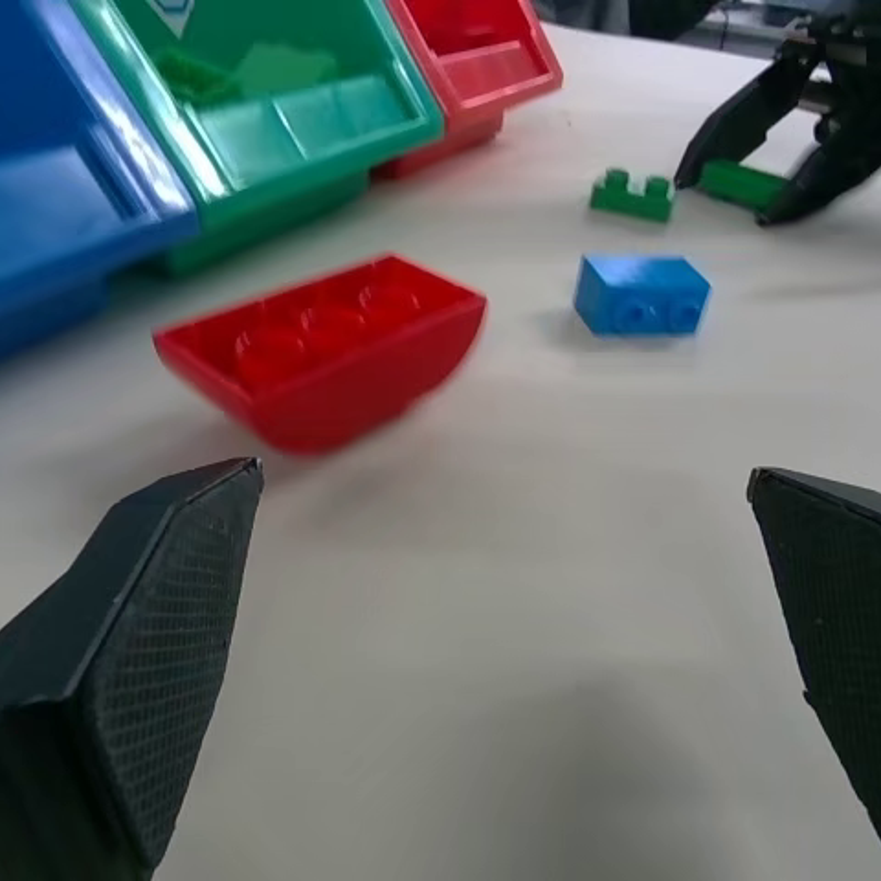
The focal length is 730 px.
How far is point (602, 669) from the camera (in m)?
0.11
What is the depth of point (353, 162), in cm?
23.1
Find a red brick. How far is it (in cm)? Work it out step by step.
Pixel: (323, 338)
Opposite edges: (213, 401), (485, 312)
Apparent size = sqrt((485 - 213)^2 + (401 - 312)^2) = 286 px
Physical size ≈ 6.2 cm
Depth = focal length * physical size / apparent size = 730 * 6.2 / 286 = 15.8 cm
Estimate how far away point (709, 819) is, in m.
0.09
